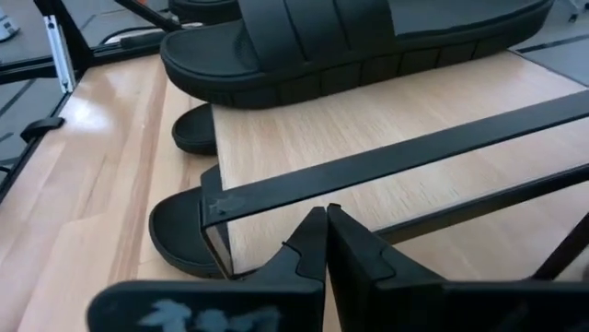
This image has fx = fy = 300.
In this picture, how far from the camera is pixel [119, 59] in centimeters? Roughly is fine.
Answer:
62 centimetres
What's the spatial distance between pixel [537, 49] and pixel [522, 35] in centimeters? Roughly is fine.
Answer:
238 centimetres
Which is farther away in this picture, pixel [248, 291] or pixel [508, 250]?
Answer:
pixel [508, 250]
